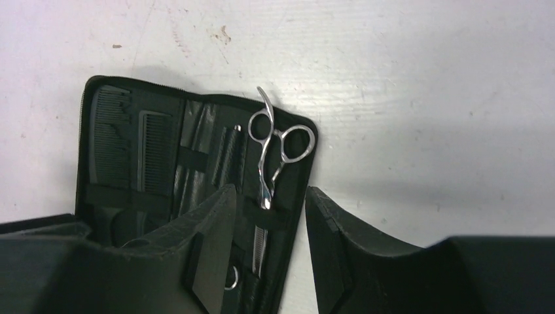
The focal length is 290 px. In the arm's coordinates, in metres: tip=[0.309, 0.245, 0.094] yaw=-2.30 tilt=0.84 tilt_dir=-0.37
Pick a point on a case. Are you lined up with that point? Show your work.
Case: pixel (168, 147)
Where the gripper would land, going straight down: (308, 170)
Error right in the picture ≈ -0.131 m
Error up in the picture ≈ 0.014 m
Picture right, in the arm's axes = (cos(yaw), sin(yaw)) = (cos(-2.30), sin(-2.30)) = (-0.666, -0.746)
Picture up, in the arm's axes = (-sin(yaw), cos(yaw)) = (0.746, -0.666)
Move = error right × picture right + error up × picture up = -0.131 × (-0.666, -0.746) + 0.014 × (0.746, -0.666) = (0.098, 0.088) m
Goal = tip + move = (0.309, 0.245) + (0.098, 0.088) = (0.407, 0.333) m
Length of the move = √(0.098² + 0.088²) = 0.132 m
Lined up (within 0.02 m)? 0.132 ≥ 0.02, so no
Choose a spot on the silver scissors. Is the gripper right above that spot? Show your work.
Silver scissors: pixel (266, 190)
Where the gripper would land, going straight down: (308, 170)
Error right in the picture ≈ -0.033 m
Error up in the picture ≈ -0.017 m
Picture right, in the arm's axes = (cos(yaw), sin(yaw)) = (cos(-2.30), sin(-2.30)) = (-0.666, -0.746)
Picture up, in the arm's axes = (-sin(yaw), cos(yaw)) = (0.746, -0.666)
Move = error right × picture right + error up × picture up = -0.033 × (-0.666, -0.746) + (-0.017) × (0.746, -0.666) = (0.009, 0.036) m
Goal = tip + move = (0.309, 0.245) + (0.009, 0.036) = (0.318, 0.281) m
Length of the move = √(0.009² + 0.036²) = 0.037 m
Lined up (within 0.02 m)? 0.037 ≥ 0.02, so no
